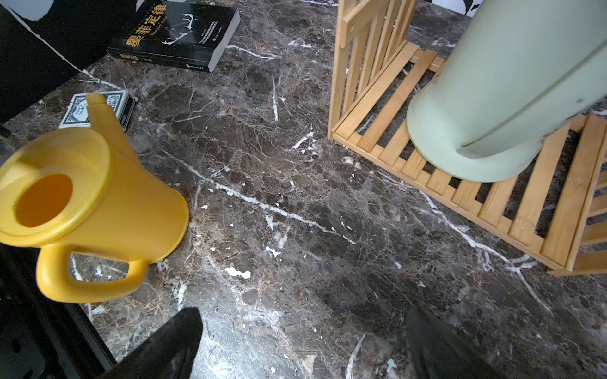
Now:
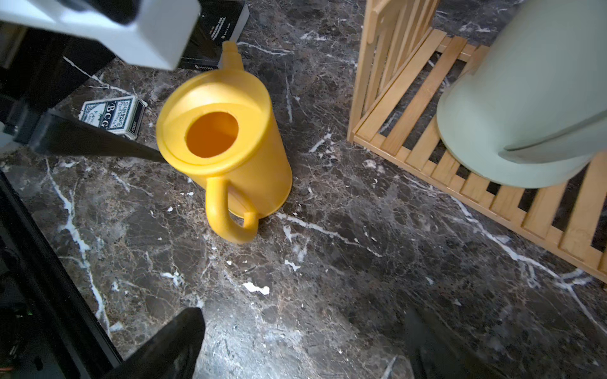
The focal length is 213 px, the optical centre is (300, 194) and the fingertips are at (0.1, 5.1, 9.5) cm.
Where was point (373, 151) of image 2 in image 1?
[350, 148]
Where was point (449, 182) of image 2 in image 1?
[416, 176]
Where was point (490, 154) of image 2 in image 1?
[450, 151]
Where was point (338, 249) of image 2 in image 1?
[316, 237]
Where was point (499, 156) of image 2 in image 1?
[457, 152]
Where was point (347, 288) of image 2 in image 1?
[323, 272]
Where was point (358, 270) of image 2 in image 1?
[334, 256]
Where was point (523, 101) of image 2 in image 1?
[470, 103]
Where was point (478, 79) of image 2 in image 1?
[439, 84]
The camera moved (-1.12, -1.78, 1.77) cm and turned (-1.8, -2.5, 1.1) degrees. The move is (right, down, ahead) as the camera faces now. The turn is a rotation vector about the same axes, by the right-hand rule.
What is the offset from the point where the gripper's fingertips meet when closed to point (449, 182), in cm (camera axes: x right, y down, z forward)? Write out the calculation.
Same point in image 1: (416, 176)
Lens distortion: small
With the camera's turn undone = (416, 176) rotated by (1.8, 2.5, -1.1) degrees = (428, 166)
Parallax in x = 428 - 449 = -21 px
Pixels from centre = 428 - 300 = 128 px
Depth = (focal length * move right - pixels from centre * move ahead) / parallax = (213 * (-1.12) - 128 * 1.77) / (-21) = (-238.56 - 226.56) / (-21) = -465.12 / (-21) = 22.1 cm
Right of the camera = (x - centre x) * depth / focal length = (449 - 300) * 22.1 / 213 = 15.5 cm
Down from the camera = (y - centre y) * depth / focal length = (182 - 194) * 22.1 / 213 = -1.2 cm
From the fingertips = (right, down, depth) - fingertips = (15.5, -1.2, 22.1) - (0.1, 5.1, 9.5) = (15.4, -6.3, 12.6) cm
Is that point where the fingertips would close? no
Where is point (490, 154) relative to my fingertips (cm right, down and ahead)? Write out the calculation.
Same point in image 1: (450, 151)
Lens distortion: small
With the camera's turn undone = (450, 151) rotated by (1.8, 2.5, -1.1) degrees = (465, 139)
Parallax in x = 465 - 490 = -25 px
Pixels from centre = 465 - 300 = 165 px
Depth = (focal length * move right - pixels from centre * move ahead) / parallax = (213 * (-1.12) - 165 * 1.77) / (-25) = (-238.56 - 292.05) / (-25) = -530.61 / (-25) = 21.2 cm
Right of the camera ≈ 18.9 cm
Down from the camera ≈ -3.8 cm
From the fingertips = (right, down, depth) - fingertips = (18.9, -3.8, 21.2) - (0.1, 5.1, 9.5) = (18.8, -8.9, 11.7) cm
Is that point where the fingertips would close? no
